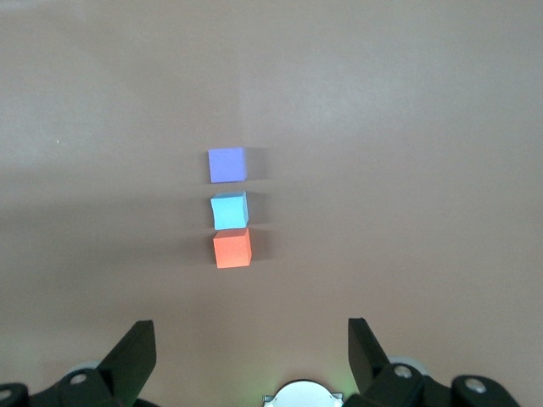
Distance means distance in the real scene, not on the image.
the spot at x=517, y=270 ↔ the spot at x=243, y=354 distance ... 0.622 m
Euclidean the spot at x=109, y=197–the spot at x=95, y=45 ... 0.296 m
distance from camera to the spot at x=95, y=45 ... 0.622 m
the spot at x=358, y=351 distance from the spot at x=405, y=108 ... 0.595 m
the spot at x=243, y=354 vs the spot at x=405, y=108 nearer ... The spot at x=405, y=108
depth of the spot at x=358, y=351 ... 0.131 m
lens-to-spot at x=65, y=301 distance ... 0.739 m
viewer distance to the spot at x=517, y=270 ... 0.686 m
